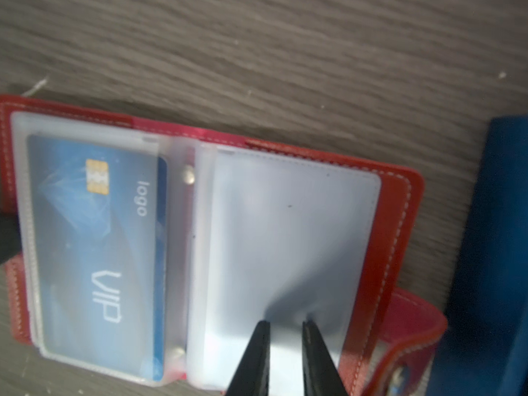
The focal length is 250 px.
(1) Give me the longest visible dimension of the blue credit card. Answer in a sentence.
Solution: In the real world, the longest dimension of the blue credit card is about 7.7 centimeters.
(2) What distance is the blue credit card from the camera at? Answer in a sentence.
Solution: The distance between the lens and the blue credit card is 8.0 centimeters.
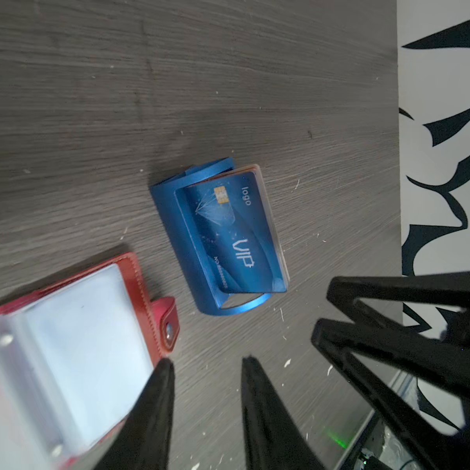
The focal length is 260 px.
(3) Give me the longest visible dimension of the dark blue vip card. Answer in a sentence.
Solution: In the real world, the longest dimension of the dark blue vip card is about 8.6 centimeters.
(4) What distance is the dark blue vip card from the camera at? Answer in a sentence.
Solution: The distance between the lens and the dark blue vip card is 17.9 centimeters.
